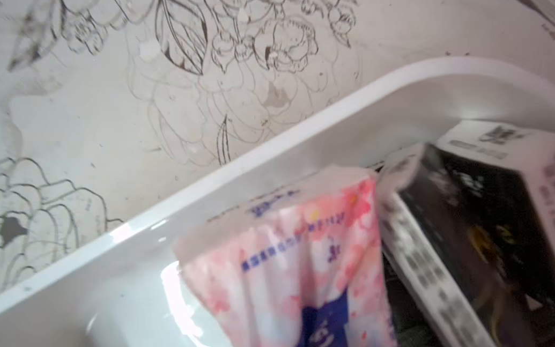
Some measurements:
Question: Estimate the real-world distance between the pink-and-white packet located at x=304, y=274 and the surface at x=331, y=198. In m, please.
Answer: 0.018 meters or so.

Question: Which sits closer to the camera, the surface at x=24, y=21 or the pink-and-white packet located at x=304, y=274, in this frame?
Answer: The pink-and-white packet located at x=304, y=274, I think.

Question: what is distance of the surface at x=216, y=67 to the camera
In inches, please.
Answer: Roughly 7.4 inches.

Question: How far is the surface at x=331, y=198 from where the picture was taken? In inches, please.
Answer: The depth is 3.3 inches.

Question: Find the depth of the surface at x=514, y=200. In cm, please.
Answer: Looks like 11.2 centimeters.

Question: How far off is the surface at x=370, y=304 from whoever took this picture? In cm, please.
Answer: Around 8.8 centimeters.

